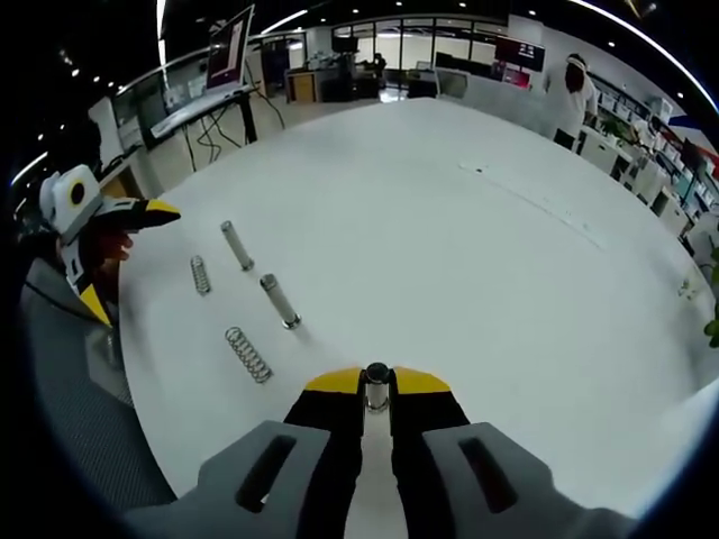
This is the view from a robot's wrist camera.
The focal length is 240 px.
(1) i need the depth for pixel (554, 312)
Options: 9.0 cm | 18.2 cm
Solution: 18.2 cm
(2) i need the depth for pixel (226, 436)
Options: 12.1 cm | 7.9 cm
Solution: 12.1 cm
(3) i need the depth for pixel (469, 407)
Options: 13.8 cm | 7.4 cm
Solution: 13.8 cm
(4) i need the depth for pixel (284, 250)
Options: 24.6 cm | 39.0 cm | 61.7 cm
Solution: 24.6 cm
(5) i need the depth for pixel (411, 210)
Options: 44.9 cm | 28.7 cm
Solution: 28.7 cm
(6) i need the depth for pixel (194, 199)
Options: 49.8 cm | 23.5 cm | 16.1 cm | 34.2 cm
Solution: 34.2 cm
